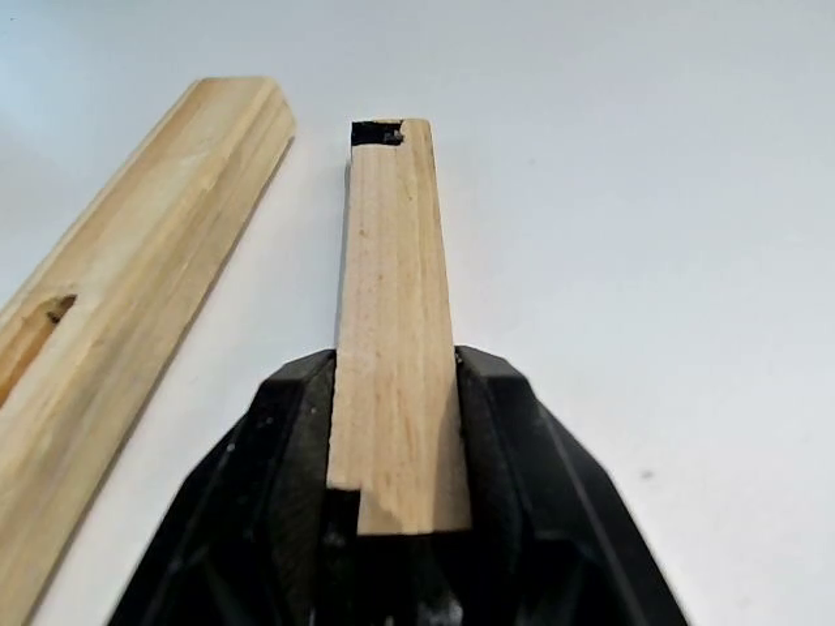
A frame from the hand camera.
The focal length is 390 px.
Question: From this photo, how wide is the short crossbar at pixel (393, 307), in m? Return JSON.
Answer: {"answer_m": 0.027}

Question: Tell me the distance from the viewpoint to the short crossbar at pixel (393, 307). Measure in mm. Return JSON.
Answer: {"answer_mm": 97}

